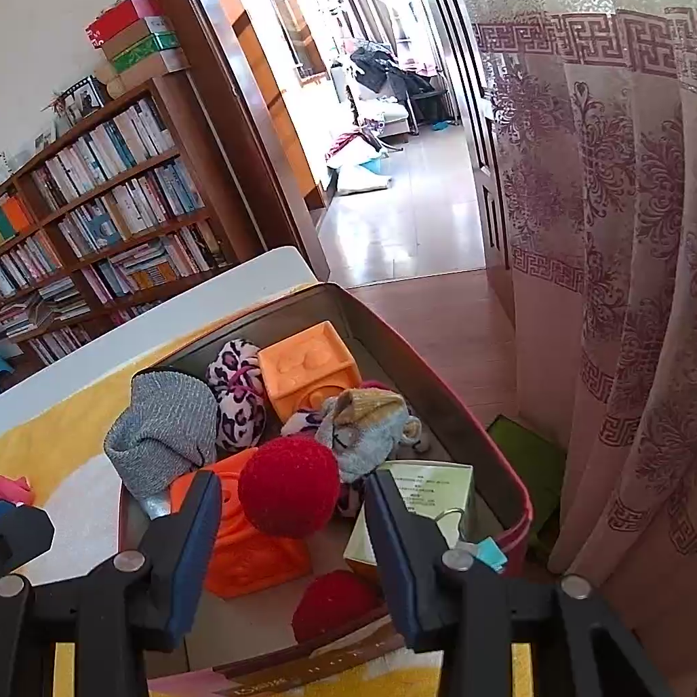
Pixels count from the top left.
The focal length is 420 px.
If this photo were printed on thin paper and held up to a light, would the grey sock at pixel <165, 436> look to the right or left of the red pompom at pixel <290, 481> when seen from the back?
right

If a scanner bar swept this photo starting at its right side, which would it pass over sooner, the red pompom or the grey sock at pixel <165, 436>?
the red pompom

